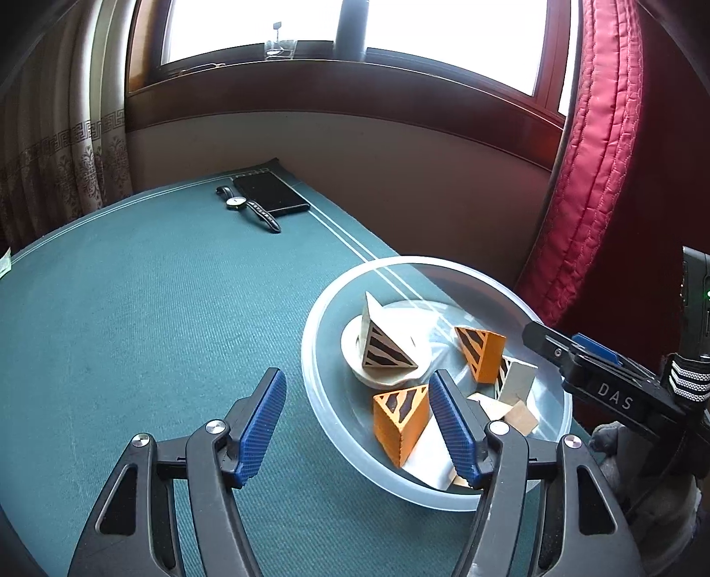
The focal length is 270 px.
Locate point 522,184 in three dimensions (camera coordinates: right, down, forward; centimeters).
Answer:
(37.6, -25.9, 48.8)

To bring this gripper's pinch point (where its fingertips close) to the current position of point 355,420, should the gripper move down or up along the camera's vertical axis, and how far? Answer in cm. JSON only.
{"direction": "down", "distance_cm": 4.5}

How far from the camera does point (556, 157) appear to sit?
360mm

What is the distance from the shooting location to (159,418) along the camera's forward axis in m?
0.14

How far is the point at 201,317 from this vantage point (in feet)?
0.70

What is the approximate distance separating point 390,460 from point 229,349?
14.5cm

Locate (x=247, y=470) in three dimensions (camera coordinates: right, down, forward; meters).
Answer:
(-0.032, 0.050, 0.064)

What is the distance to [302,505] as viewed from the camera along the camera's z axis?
0.415 ft

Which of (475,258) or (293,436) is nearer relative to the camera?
(293,436)

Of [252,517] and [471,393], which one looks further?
[471,393]

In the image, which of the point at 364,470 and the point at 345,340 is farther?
the point at 345,340

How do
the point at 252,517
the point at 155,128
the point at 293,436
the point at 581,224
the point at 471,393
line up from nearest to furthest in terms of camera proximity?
the point at 252,517, the point at 293,436, the point at 471,393, the point at 581,224, the point at 155,128

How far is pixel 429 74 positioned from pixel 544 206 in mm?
338

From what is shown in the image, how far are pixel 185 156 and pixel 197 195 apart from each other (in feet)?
0.79

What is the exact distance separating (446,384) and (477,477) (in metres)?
0.04

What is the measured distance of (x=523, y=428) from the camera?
0.16 metres

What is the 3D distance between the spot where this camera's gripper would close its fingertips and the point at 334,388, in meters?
0.05

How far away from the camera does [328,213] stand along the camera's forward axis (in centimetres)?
37.7

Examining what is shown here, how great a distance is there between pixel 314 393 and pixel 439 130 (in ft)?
1.72

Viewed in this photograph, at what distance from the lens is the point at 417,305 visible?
26.6 centimetres

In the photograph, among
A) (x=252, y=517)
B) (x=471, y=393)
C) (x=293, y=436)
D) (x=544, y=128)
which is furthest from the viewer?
(x=544, y=128)

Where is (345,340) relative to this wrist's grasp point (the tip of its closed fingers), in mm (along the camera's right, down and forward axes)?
(-7, -5, 69)

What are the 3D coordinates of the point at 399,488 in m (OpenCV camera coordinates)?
(0.022, 0.096, 0.114)

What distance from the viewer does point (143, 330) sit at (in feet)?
0.62

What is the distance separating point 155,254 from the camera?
0.26m

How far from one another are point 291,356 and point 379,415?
0.09m

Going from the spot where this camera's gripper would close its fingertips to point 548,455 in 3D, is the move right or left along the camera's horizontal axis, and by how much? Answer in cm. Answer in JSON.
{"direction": "right", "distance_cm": 6.3}
